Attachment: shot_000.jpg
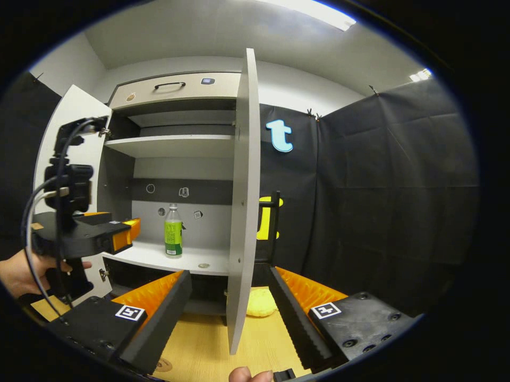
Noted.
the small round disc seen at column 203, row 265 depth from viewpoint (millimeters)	497
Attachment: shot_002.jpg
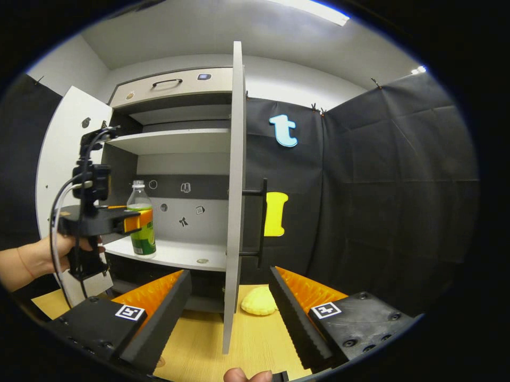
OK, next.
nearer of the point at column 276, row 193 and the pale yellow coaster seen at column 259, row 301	pale yellow coaster seen at column 259, row 301
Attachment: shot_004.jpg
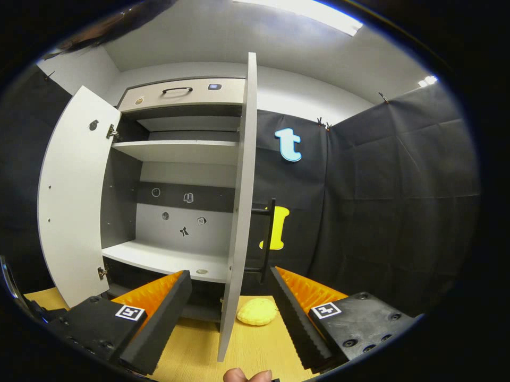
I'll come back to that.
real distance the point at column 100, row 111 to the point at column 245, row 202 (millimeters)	556
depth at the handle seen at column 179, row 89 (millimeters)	463
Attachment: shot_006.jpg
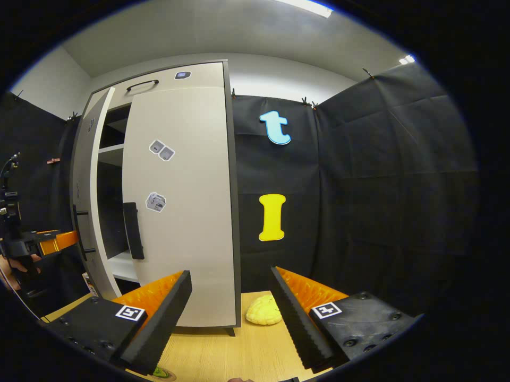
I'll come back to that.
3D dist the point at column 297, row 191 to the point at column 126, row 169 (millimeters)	950
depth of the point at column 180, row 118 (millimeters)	346
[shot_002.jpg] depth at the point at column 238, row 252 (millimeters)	200
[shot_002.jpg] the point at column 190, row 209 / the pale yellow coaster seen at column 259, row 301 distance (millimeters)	571
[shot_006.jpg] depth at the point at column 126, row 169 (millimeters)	309
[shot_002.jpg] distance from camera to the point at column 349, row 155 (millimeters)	945
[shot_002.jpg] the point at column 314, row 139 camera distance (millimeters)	1143
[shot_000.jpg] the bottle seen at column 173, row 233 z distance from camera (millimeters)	507
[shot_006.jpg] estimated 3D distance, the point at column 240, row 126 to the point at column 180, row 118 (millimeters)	709
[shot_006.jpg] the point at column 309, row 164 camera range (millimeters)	1084
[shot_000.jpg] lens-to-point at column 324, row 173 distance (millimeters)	1136
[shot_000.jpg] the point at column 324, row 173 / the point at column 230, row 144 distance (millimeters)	826
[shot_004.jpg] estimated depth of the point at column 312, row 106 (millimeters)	1306
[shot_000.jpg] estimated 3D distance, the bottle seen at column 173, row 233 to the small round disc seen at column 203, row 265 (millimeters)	161
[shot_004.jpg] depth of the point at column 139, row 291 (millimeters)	79
